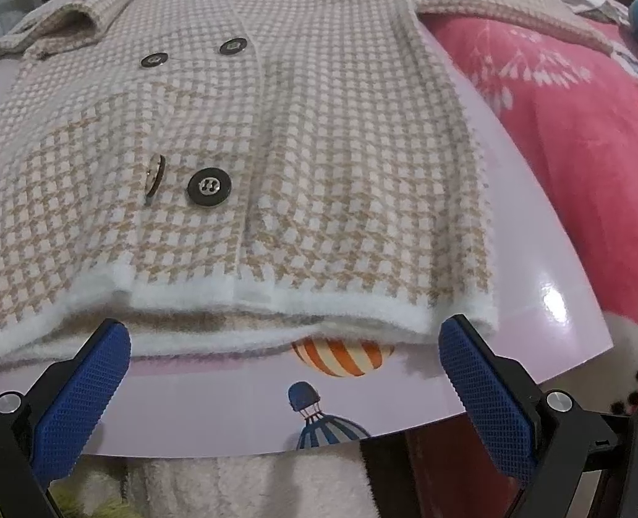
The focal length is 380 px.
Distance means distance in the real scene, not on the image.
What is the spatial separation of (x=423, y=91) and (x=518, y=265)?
0.15 m

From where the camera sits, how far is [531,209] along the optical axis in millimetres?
240

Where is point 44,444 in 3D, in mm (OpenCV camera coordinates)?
(-52, 39, 54)

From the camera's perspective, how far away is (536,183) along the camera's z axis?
0.25 meters

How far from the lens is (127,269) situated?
162 millimetres

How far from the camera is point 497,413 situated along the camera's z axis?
0.245 ft

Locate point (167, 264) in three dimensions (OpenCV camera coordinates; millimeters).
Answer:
(-72, 4, 173)

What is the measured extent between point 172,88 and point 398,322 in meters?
0.22

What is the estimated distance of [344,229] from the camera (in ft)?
0.64

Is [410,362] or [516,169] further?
[516,169]

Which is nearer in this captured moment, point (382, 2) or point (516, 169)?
point (516, 169)

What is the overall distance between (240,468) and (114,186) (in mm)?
158

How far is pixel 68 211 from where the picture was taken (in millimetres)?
182

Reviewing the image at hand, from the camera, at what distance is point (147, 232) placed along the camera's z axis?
179mm

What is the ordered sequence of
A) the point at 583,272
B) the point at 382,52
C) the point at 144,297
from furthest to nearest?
1. the point at 382,52
2. the point at 583,272
3. the point at 144,297

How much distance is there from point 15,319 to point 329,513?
0.19 meters

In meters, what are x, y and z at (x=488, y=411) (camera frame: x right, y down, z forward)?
(0.041, 0.037, 0.079)

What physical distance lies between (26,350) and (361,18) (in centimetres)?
40.2

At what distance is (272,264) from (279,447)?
0.09 m

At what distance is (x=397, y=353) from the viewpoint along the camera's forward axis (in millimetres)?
190

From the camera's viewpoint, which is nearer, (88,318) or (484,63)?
(88,318)

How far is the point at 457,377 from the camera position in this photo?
9.5cm

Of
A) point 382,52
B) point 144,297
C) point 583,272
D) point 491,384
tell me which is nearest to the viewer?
point 491,384
